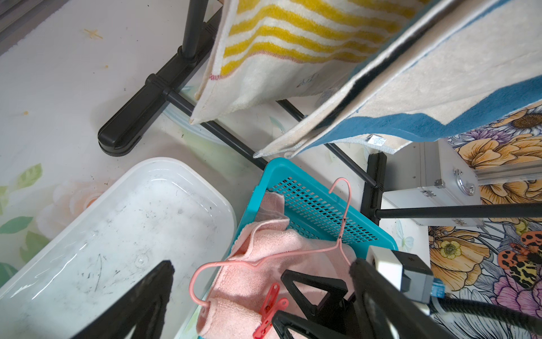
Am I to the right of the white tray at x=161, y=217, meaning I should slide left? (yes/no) Yes.
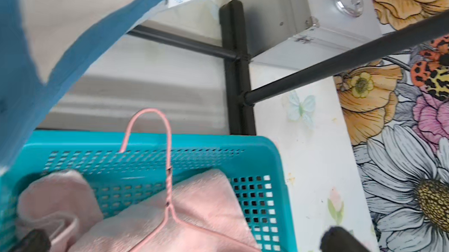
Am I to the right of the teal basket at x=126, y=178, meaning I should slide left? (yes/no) Yes.
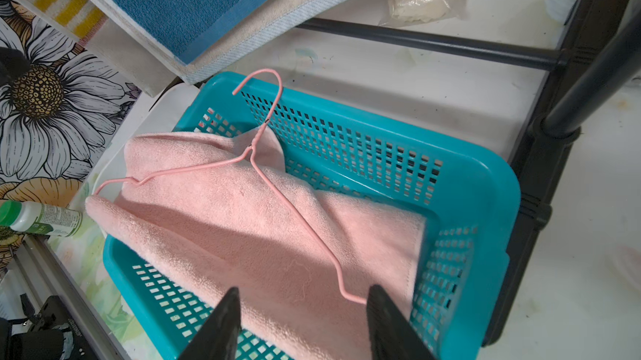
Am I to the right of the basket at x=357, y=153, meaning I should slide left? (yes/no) No.
